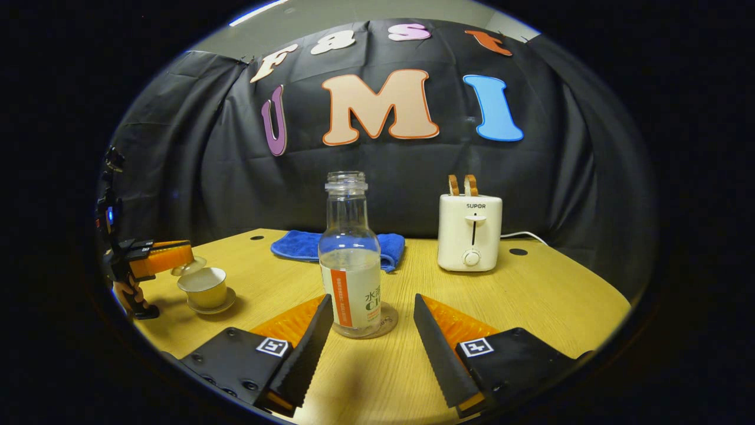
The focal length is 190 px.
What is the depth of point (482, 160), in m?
0.470
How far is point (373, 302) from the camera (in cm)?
16.8
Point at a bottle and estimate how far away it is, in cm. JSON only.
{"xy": [350, 259], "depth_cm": 15.4}
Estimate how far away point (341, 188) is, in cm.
16.0
